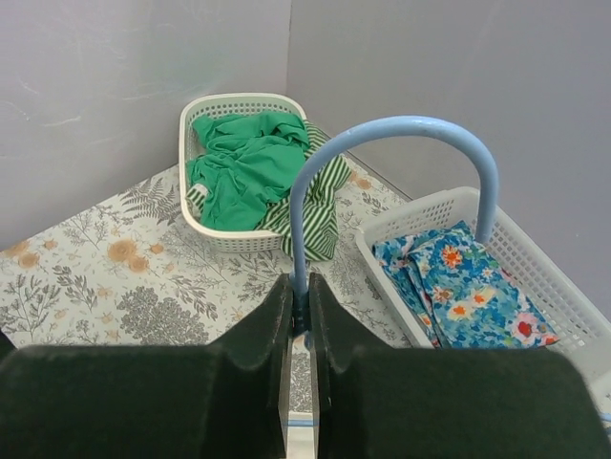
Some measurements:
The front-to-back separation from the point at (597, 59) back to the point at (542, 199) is 13.6 centimetres.
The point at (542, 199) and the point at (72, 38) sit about 74.1 centimetres from each other.
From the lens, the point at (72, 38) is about 52.2 centimetres away.
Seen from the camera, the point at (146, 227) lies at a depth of 66.0 centimetres.
